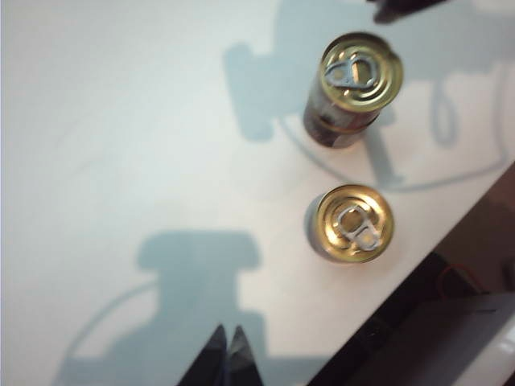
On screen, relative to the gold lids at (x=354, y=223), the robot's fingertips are lower.
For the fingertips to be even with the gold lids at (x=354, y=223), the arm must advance 15 centimeters.
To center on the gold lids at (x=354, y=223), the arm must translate right.
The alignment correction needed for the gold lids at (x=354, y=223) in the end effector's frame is 7 centimeters to the right and 6 centimeters down.
